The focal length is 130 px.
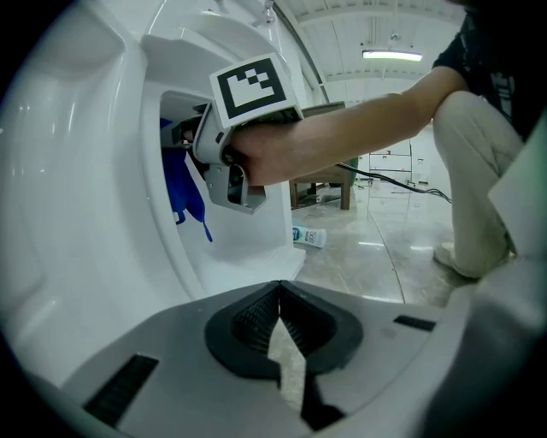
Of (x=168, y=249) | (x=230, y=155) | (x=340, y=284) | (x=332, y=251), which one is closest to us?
(x=168, y=249)

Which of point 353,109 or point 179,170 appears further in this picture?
point 179,170

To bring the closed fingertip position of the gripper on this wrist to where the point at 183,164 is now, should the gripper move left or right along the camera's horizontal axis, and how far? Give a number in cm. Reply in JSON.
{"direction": "left", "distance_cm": 14.2}

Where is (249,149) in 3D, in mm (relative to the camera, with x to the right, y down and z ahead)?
(-28, -77, 132)

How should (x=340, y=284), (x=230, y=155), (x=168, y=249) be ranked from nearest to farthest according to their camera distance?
(x=168, y=249) < (x=230, y=155) < (x=340, y=284)

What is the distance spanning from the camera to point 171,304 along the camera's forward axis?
0.087 metres

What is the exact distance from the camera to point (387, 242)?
39.3 centimetres

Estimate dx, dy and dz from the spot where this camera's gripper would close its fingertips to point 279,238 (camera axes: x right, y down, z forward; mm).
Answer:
(6, -1, 225)

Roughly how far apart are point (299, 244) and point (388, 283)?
0.981ft

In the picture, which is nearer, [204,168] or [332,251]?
[204,168]

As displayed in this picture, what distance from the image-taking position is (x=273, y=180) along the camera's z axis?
0.144m

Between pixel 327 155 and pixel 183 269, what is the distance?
19.2cm

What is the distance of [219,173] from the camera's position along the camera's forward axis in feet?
0.458

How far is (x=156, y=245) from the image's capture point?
0.283 ft

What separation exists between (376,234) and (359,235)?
81 millimetres

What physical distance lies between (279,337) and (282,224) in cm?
23.9

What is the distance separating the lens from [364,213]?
0.731 meters

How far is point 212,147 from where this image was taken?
0.115m

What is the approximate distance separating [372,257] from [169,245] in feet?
1.556

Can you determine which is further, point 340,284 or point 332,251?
point 332,251

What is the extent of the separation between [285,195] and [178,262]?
0.848 ft

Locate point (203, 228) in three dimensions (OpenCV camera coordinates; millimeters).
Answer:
(-185, 27, 312)

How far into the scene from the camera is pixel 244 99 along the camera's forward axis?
0.101 metres

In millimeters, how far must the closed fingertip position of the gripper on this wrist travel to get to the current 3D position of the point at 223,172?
128

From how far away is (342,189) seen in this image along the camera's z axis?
2.666 ft

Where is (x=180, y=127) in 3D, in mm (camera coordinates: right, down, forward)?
(-116, -113, 119)

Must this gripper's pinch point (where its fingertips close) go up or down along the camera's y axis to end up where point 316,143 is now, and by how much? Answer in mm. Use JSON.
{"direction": "up", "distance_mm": 131}
